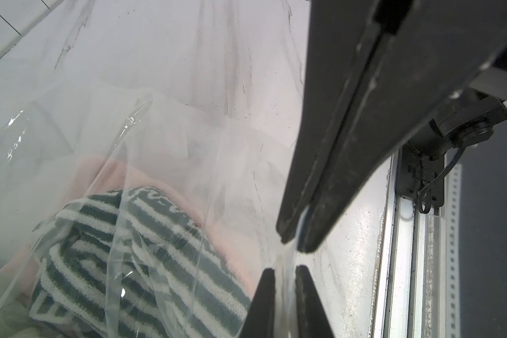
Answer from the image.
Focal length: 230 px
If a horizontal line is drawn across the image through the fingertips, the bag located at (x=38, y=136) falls above it.
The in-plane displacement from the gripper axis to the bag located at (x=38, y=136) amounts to 35.0 cm left and 6.1 cm down.
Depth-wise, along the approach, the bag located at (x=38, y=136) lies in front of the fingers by 25.3 cm.
